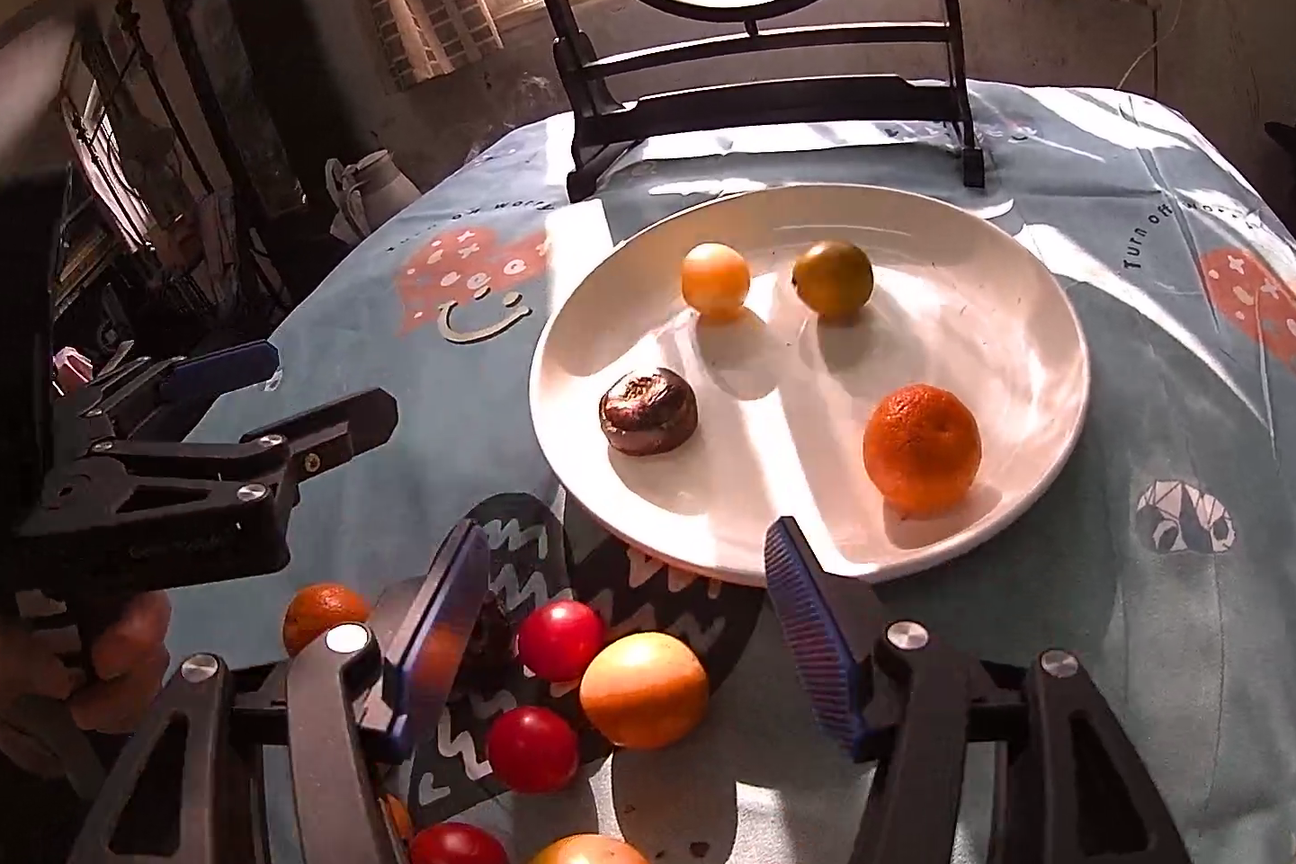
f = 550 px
### Suppose a robot must pull the white plate @ column 953, row 341, not push it, so it lines up with the image centre. Which side of the white plate @ column 953, row 341 should the gripper hold, left or right? Format: JSON
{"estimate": "left"}

### If someone wrongly assumed the yellow fruit @ column 716, row 280 and the orange fruit @ column 643, row 689 were equally far from the camera, would they underestimate or overestimate how big the orange fruit @ column 643, row 689 is compared with the yellow fruit @ column 716, row 280? Format: JSON
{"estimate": "overestimate"}

### Assuming identical actual sizes, which would cover fewer pixels: the mandarin @ column 921, row 458 or the greenish-yellow fruit @ column 834, row 278? Format: JSON
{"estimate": "the greenish-yellow fruit"}

### To push the white plate @ column 953, row 341 off the farther of the photo's left and right edges, which side of it do I poke, left or right? Format: JSON
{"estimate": "right"}

